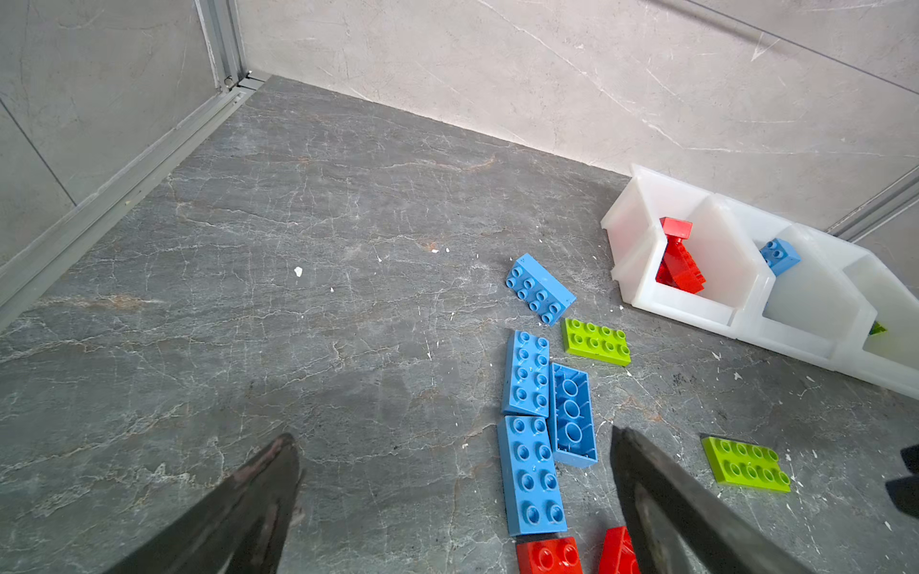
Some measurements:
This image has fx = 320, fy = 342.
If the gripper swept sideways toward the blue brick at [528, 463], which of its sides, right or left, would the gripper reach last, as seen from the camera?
right
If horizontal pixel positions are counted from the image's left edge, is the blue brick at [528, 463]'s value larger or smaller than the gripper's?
larger
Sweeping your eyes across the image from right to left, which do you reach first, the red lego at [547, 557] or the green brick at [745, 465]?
the green brick
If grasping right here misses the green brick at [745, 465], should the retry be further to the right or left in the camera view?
right
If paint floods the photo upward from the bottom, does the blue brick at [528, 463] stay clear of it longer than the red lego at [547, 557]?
yes
